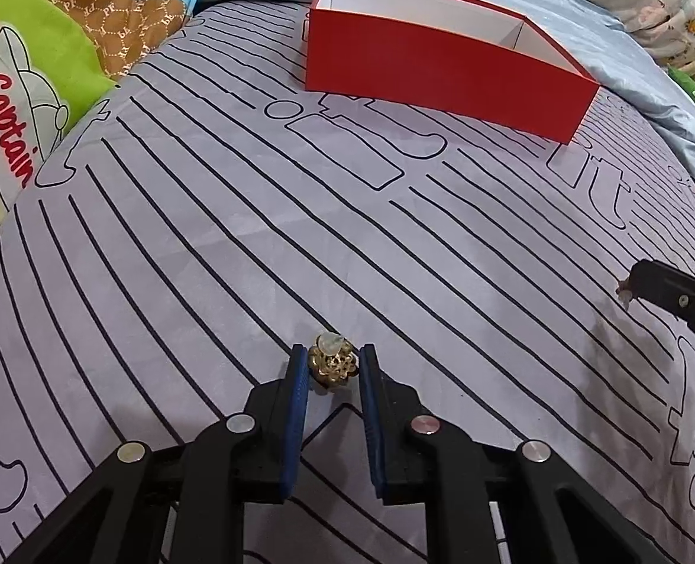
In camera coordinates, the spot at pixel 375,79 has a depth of 22.7 cm.
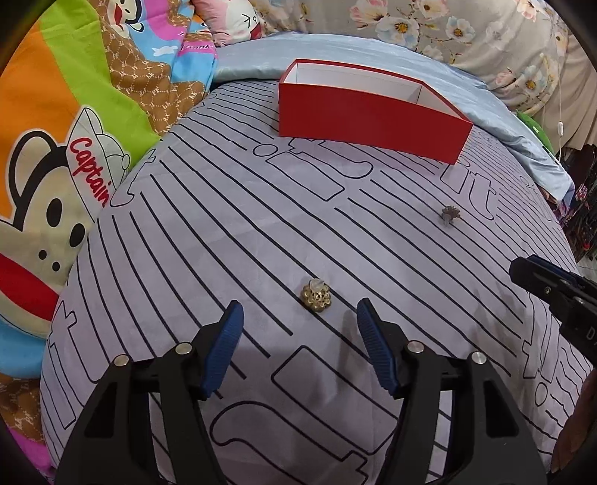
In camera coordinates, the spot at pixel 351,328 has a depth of 12.6 cm.
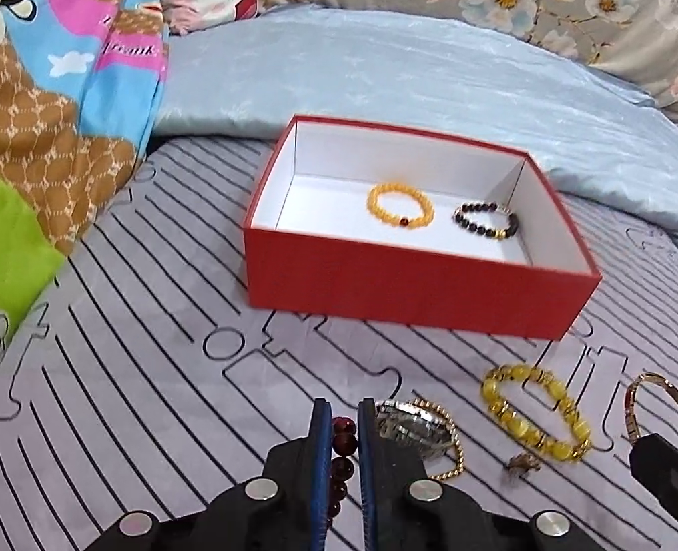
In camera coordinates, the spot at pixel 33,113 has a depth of 30.3 cm.
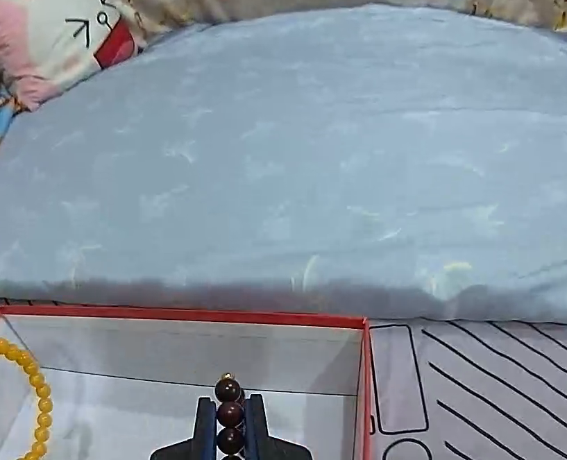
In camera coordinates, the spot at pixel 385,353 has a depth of 24.9 cm.
